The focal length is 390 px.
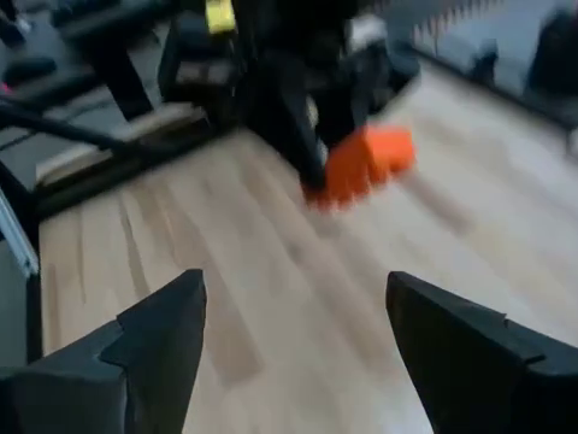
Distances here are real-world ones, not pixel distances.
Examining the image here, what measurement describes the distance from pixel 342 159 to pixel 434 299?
0.143 metres

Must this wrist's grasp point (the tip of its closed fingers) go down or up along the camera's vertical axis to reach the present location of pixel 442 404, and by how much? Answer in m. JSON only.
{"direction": "down", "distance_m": 0.020}

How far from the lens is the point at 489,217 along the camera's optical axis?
478 millimetres

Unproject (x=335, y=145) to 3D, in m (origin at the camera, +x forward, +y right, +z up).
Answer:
(0.272, 0.031, 0.049)

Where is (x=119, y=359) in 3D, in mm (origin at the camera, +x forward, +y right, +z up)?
(59, -26, -22)

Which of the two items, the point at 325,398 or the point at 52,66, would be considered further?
the point at 52,66

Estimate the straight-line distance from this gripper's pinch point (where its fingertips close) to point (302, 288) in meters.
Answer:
0.354

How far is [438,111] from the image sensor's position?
629mm

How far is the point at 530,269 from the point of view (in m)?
0.426

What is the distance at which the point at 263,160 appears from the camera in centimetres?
62.9

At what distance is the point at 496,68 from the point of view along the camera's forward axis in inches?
25.69

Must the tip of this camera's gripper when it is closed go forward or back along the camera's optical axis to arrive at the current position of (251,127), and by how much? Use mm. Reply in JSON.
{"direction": "forward", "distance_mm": 150}

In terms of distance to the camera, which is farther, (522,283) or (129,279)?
(129,279)

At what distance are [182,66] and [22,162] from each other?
68.6 centimetres

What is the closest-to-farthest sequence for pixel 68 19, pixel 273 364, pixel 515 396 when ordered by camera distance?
pixel 515 396 → pixel 273 364 → pixel 68 19

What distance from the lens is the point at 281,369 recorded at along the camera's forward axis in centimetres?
39.8

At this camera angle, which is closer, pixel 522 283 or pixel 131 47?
pixel 522 283

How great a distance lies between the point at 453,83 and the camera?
0.669 metres

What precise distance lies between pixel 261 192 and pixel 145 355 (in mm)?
519

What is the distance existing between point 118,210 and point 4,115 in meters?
0.201

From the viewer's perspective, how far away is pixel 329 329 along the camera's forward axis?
1.374 feet

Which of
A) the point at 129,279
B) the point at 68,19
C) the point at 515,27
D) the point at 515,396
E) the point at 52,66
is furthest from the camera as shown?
the point at 52,66

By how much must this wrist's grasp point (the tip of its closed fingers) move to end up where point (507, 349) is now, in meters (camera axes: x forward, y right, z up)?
(-0.044, 0.032, -0.002)

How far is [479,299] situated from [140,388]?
41.8 centimetres

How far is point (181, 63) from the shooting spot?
221mm

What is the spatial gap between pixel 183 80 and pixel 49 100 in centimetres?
80.3

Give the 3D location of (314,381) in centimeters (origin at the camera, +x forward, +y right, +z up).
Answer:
(38.5, 2.5, -16.2)
